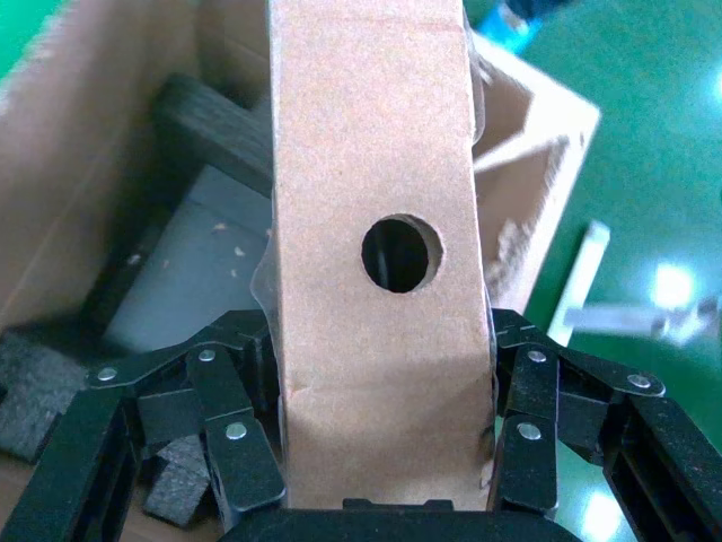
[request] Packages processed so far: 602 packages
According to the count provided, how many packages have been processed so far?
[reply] 602 packages
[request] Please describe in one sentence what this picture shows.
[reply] A black gripper holds a brown cardboard piece with a hole in it above an open cardboard box containing dark grey foam-like pieces, with a shiny green surface visible beyond.
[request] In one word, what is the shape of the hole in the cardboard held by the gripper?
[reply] Round
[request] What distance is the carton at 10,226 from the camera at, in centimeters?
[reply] 32.5
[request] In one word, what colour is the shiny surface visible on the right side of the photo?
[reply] Green
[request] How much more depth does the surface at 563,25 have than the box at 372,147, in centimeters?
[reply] 116.0
